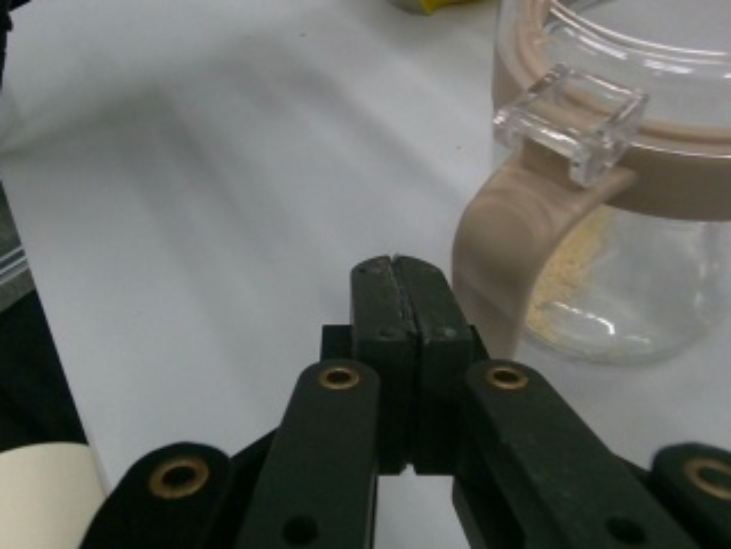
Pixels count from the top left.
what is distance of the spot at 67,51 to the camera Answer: 12.6 in
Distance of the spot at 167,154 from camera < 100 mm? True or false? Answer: false
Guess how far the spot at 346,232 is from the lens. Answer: 8.1 in
